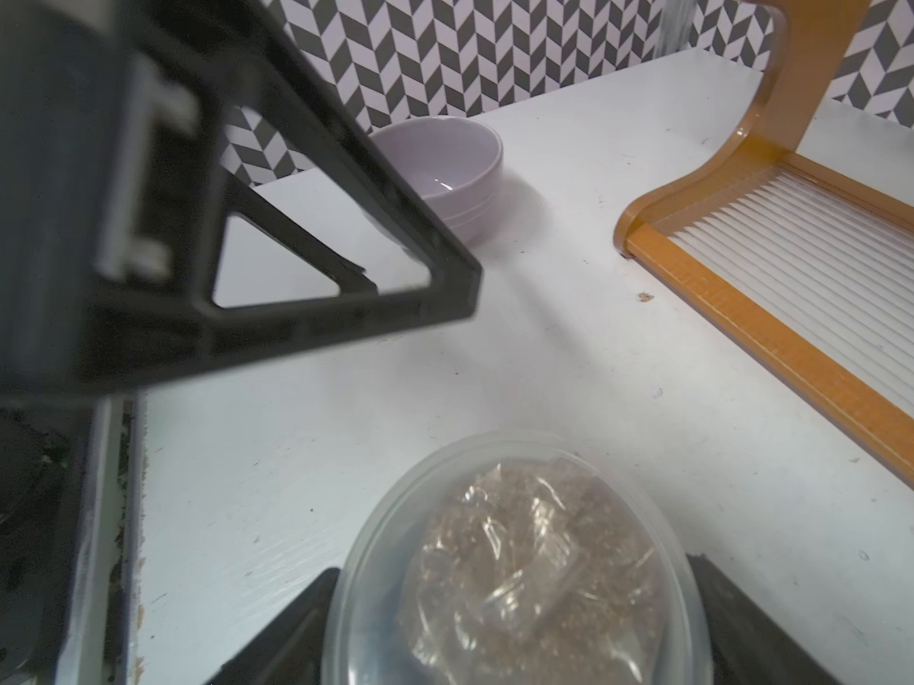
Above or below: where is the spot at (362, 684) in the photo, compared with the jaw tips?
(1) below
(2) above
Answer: 1
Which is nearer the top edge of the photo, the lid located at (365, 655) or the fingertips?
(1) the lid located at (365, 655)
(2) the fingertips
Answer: 2
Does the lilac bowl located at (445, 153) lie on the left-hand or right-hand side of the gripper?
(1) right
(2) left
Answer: 2
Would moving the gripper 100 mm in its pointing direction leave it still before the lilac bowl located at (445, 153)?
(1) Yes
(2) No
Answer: 1
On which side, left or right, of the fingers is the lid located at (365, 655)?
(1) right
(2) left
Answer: 2
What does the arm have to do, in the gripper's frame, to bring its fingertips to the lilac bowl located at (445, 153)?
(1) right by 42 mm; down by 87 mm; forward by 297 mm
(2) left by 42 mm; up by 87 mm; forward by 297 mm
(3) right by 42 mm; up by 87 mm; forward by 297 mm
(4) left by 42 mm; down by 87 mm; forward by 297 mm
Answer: 2
